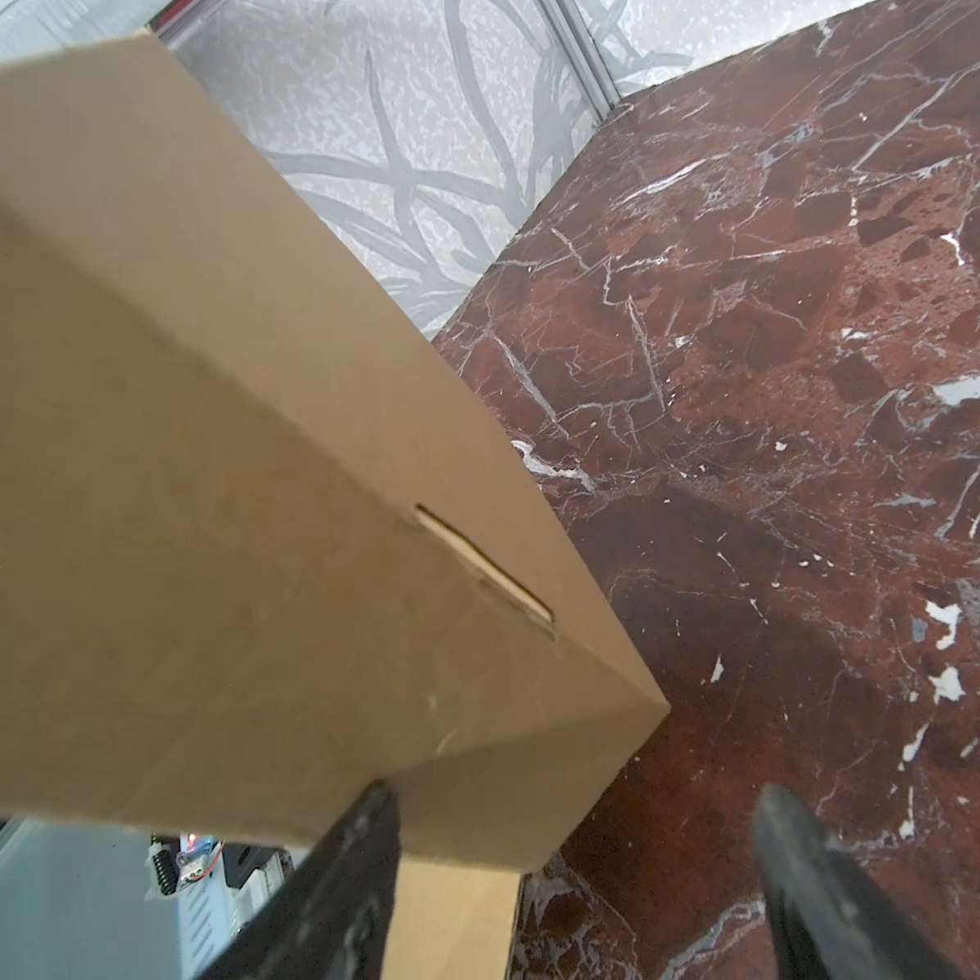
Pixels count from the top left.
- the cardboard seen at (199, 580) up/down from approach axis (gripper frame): 2.0 inches up
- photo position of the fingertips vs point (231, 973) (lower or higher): higher
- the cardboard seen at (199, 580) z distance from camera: 2.5 inches
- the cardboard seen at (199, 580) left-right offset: 1.6 inches left
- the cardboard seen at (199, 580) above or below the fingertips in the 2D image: above
